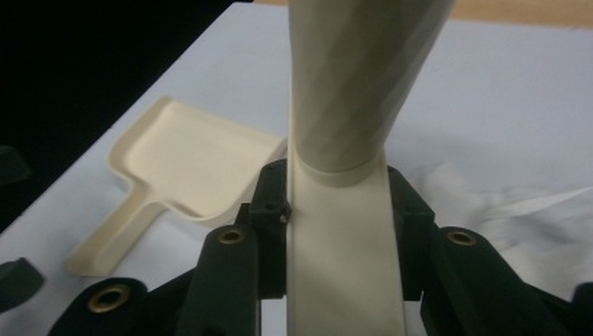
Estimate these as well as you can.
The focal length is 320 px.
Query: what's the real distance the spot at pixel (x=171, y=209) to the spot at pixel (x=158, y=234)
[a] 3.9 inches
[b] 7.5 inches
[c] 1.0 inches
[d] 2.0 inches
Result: c
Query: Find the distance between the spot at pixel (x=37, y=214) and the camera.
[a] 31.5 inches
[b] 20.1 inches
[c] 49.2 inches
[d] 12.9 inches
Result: d
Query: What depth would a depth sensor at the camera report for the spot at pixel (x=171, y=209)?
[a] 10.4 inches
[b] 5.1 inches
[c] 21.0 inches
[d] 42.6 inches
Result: a
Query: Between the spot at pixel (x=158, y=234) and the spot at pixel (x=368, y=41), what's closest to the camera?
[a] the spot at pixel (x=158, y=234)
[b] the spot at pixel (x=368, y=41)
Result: b
